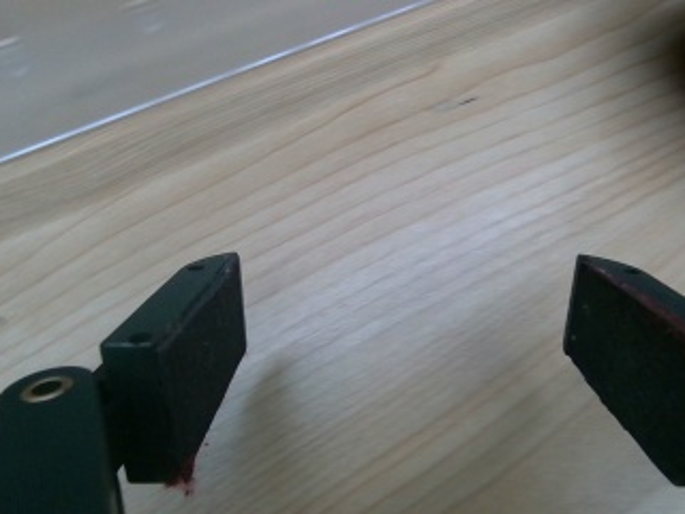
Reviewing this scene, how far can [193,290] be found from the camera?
0.253ft

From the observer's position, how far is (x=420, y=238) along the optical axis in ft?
0.43

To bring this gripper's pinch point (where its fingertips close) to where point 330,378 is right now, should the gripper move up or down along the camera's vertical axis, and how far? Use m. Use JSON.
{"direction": "down", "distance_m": 0.023}

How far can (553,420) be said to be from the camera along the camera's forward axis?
0.10 m

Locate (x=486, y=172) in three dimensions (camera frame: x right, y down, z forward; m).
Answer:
(0.046, -0.027, 0.143)

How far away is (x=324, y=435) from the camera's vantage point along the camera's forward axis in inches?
4.13

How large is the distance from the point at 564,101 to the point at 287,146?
0.10m

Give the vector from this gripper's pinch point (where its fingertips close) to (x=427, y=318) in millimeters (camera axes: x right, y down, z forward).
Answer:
(7, 10, 7)

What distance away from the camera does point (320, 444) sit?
10.4 centimetres

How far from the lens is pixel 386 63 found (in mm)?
172

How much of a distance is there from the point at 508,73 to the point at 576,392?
11.7 cm

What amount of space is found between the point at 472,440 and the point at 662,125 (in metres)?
0.13

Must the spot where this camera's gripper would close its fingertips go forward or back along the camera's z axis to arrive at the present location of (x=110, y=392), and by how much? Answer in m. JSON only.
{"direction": "back", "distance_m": 0.047}

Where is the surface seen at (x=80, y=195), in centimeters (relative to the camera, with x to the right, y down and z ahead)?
(-8.0, -1.9, 14.4)

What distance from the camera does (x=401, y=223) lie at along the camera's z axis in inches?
5.29

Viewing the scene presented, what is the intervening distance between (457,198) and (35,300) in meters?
0.12

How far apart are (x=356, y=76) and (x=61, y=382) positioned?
0.463 ft

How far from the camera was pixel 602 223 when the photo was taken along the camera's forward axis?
132 mm

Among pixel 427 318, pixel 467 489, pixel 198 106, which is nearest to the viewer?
pixel 467 489

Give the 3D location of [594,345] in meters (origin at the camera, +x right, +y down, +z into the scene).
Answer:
(0.045, 0.016, 0.081)

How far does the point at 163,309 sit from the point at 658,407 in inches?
3.01

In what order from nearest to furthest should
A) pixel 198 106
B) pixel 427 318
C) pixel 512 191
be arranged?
pixel 427 318
pixel 512 191
pixel 198 106

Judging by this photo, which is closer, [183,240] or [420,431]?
[420,431]

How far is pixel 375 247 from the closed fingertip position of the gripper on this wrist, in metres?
0.02

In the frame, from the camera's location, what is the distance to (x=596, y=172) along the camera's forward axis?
0.14m

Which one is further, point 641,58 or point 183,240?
point 641,58

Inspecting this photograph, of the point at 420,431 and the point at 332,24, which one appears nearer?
the point at 420,431
